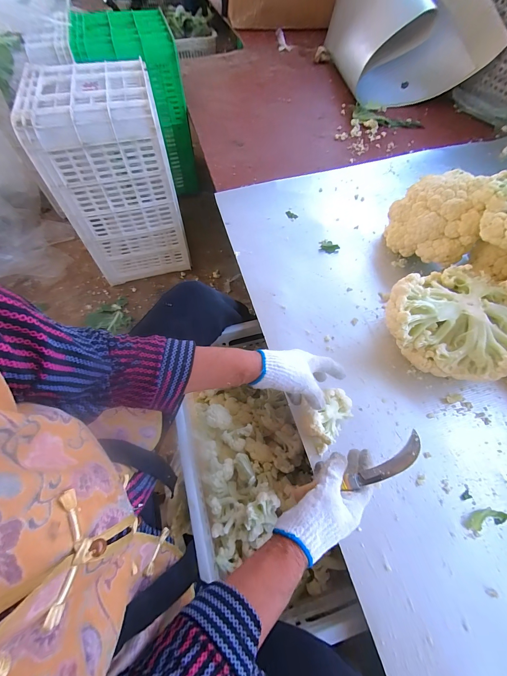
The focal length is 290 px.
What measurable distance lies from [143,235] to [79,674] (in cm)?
89.3

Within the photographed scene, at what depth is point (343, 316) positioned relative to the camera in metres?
0.577

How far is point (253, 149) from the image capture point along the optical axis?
0.876 m

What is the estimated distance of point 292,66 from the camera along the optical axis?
46.32 inches

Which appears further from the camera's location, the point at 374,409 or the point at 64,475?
the point at 374,409

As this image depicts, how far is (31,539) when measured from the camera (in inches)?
6.37

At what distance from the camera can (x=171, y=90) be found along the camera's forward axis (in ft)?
3.051

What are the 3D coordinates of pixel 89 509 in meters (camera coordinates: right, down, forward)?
(-0.113, 0.118, 0.197)

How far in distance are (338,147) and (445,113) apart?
17.27 inches

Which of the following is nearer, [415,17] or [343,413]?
[343,413]

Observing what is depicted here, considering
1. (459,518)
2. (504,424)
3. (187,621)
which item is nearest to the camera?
(187,621)

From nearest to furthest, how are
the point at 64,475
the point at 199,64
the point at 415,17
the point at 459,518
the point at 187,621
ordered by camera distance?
1. the point at 64,475
2. the point at 187,621
3. the point at 459,518
4. the point at 415,17
5. the point at 199,64

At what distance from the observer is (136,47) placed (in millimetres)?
852

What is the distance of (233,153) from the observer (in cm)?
86.4

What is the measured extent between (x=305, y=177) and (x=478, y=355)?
0.609 metres

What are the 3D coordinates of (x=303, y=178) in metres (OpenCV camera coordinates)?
(0.135, -0.431, 0.769)

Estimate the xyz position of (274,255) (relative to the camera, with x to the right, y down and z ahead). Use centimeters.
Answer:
(4.9, -19.0, 65.8)

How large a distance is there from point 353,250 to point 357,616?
648 mm

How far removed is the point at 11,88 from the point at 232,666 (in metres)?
1.295

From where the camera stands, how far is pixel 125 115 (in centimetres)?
63.1

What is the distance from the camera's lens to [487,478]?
0.434 m

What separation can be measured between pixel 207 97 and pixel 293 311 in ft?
3.082
